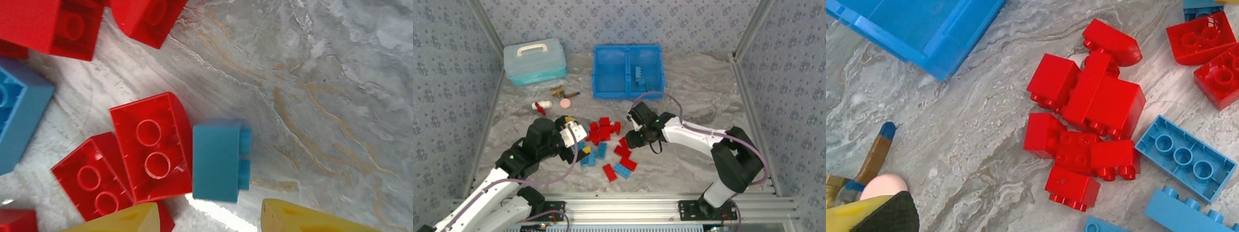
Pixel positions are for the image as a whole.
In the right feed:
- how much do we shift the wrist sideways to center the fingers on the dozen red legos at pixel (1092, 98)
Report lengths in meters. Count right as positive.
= 0.01
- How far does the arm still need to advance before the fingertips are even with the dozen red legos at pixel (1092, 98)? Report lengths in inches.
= 7
